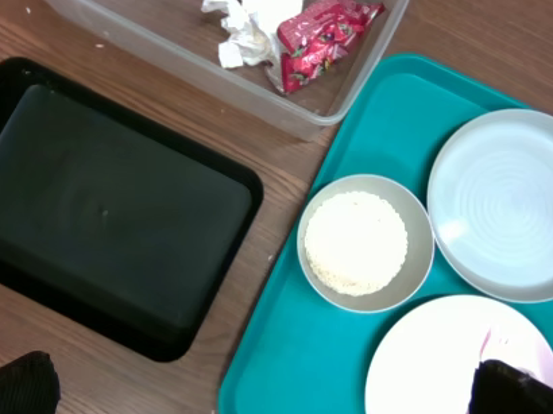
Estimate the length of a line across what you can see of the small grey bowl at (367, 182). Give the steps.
Physical span: about 12.3 cm
Edge pixels: (365, 174), (365, 312)
Span in pixels = 312 - 174 = 138 px
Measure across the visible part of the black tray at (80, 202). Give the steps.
Physical span: about 19.8 cm
Edge pixels: (39, 301), (133, 112)
Span in pixels = sqrt((133 - 39)^2 + (301 - 112)^2) = 211 px
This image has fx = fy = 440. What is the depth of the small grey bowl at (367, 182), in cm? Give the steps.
Depth = focal length * physical span / span in pixels = 440 * 12.3 / 138 = 39.2 cm
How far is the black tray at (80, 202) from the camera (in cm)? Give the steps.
Depth = focal length * physical span / span in pixels = 440 * 19.8 / 211 = 41.3 cm
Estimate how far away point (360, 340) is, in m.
0.42
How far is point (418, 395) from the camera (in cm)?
41.1
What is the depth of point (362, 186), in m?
0.41
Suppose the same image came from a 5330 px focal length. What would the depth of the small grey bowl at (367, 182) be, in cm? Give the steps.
Depth = focal length * physical span / span in pixels = 5330 * 12.3 / 138 = 475.1 cm
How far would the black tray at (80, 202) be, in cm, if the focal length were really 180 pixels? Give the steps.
Depth = focal length * physical span / span in pixels = 180 * 19.8 / 211 = 16.9 cm
